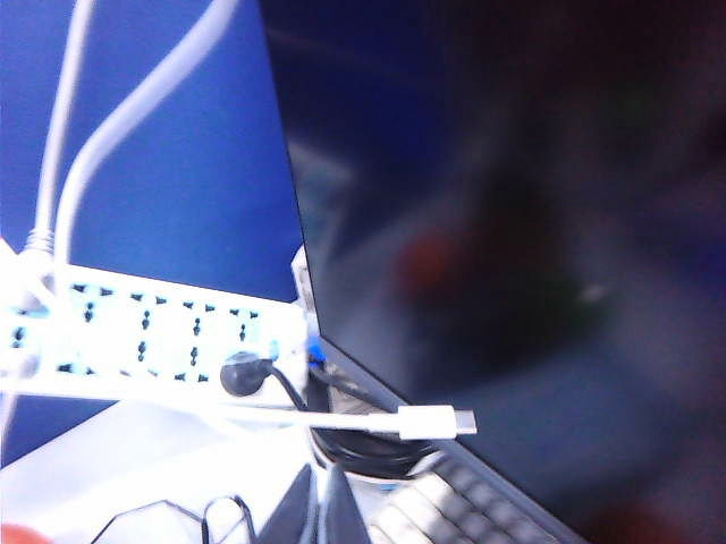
(1) I'd like to know which is nearer the camera: pixel [675, 380] or pixel [43, 495].
Solution: pixel [675, 380]
(2) Now determine: pixel [310, 22] or pixel [332, 380], which is farther from the camera?
Solution: pixel [332, 380]
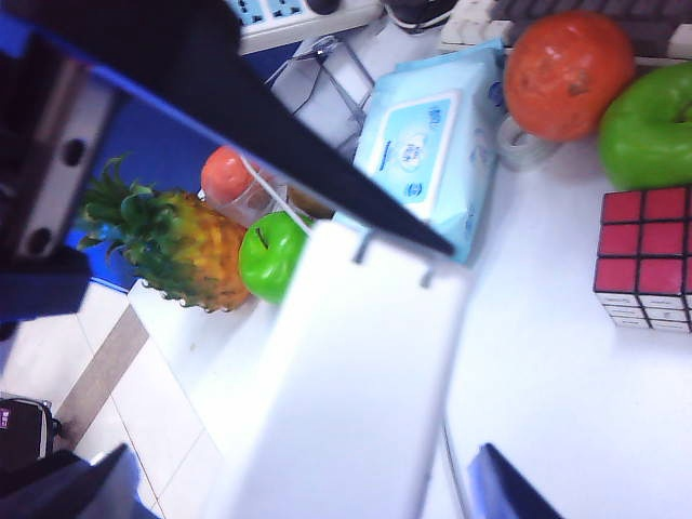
(3) I'd like to know which is nearer the camera: pixel [502, 176] or pixel [227, 85].
Solution: pixel [227, 85]
(4) Now determine: pixel [381, 155] or pixel [346, 497], which is farther from the camera?
Solution: pixel [381, 155]
